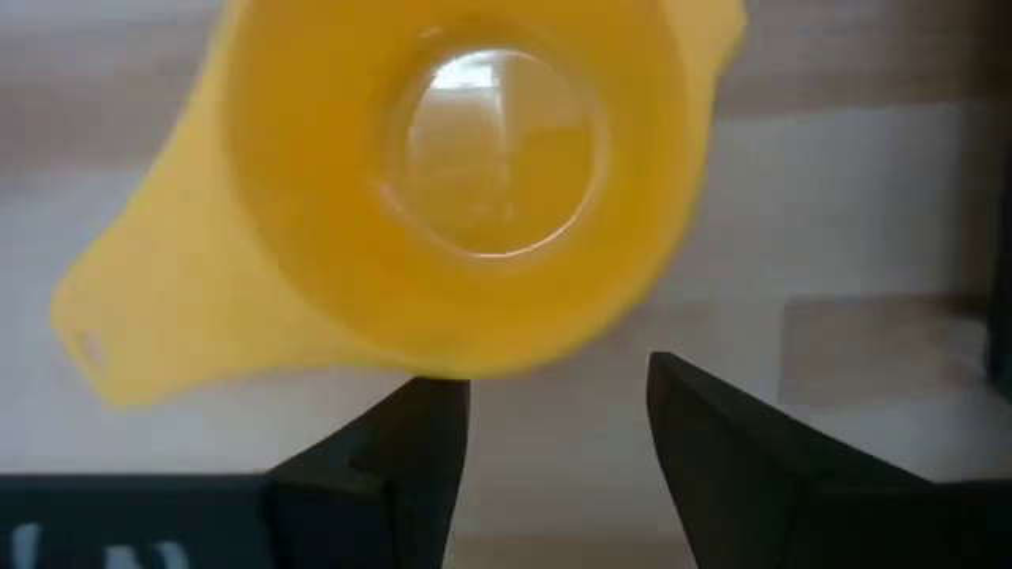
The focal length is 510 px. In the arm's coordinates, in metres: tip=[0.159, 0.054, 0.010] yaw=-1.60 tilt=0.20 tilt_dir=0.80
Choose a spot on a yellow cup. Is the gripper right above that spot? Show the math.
Yellow cup: at (408, 207)
Where the gripper would land: (568, 335)
Offset right in the picture: about -0.039 m
Offset up in the picture: about 0.034 m
Picture right, in the arm's axes = (cos(yaw), sin(yaw)) = (cos(-1.60), sin(-1.60)) = (-0.029, -1.000)
Picture up, in the arm's axes = (-sin(yaw), cos(yaw)) = (1.000, -0.029)
Move = offset right * picture right + offset up * picture up = -0.039 * (-0.029, -1.000) + 0.034 * (1.000, -0.029) = (0.035, 0.038) m
Target = tip + move = (0.159, 0.054) + (0.035, 0.038) = (0.194, 0.092) m
Distance to move = sqrt(0.035^2 + 0.038^2) = 0.052 m
Lined up (within 0.02 m)? 0.052 >= 0.02, so no
